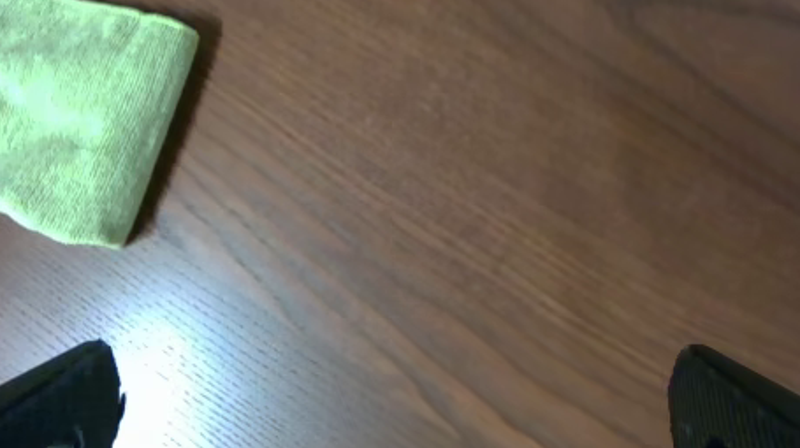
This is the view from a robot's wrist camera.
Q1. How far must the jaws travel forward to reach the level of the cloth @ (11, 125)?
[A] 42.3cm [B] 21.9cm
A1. [B]

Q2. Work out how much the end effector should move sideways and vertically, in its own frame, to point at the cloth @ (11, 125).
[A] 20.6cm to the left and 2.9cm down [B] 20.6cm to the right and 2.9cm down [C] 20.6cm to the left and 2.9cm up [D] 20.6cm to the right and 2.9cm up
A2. [A]

